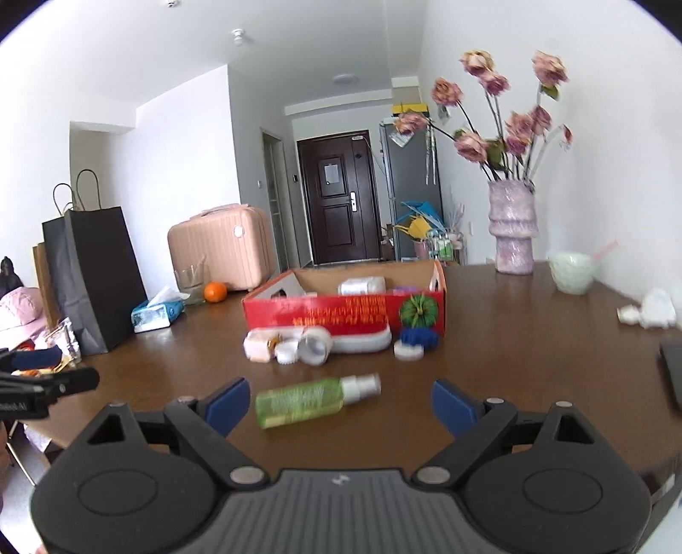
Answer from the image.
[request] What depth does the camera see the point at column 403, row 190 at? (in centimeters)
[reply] 308.0 centimeters.
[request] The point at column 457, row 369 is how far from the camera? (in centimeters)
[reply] 35.6 centimeters.
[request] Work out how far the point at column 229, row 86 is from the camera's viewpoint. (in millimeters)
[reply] 2514 millimeters.
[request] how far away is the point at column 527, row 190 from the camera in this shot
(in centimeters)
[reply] 63.3 centimeters.
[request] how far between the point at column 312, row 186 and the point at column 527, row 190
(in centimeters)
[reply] 462.7 centimeters.
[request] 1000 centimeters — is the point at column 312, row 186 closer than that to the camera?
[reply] Yes.
